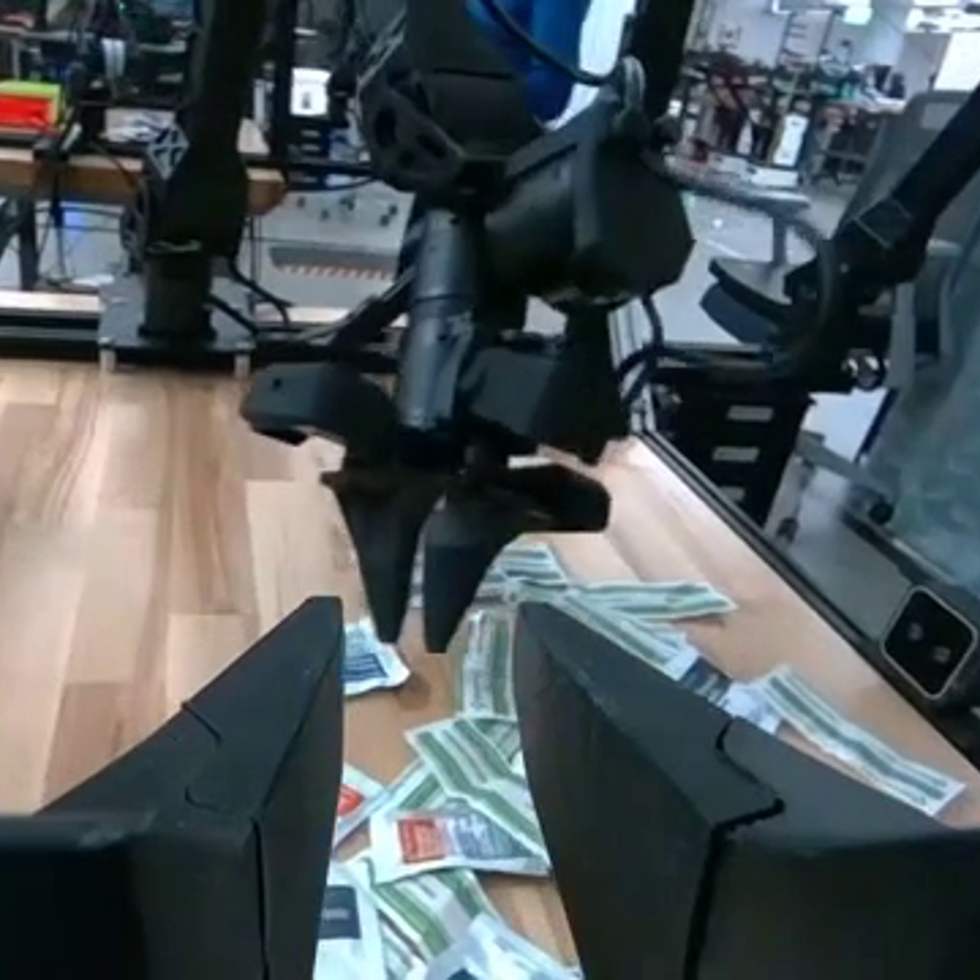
1. What's the approach distance from the fingertips to the white packet seen at (423, 842)? Give it in inches.
6.7
2. What's the approach distance from the fingertips to the green-and-white strip packet seen at (464, 760)? Give it in inches.
8.4
3. Estimate the sideways and vertical offset of the green-and-white strip packet seen at (464, 760) from the gripper's line of sight. Give it in inches. Use signs: + is right and down.
[+1.2, +6.8]
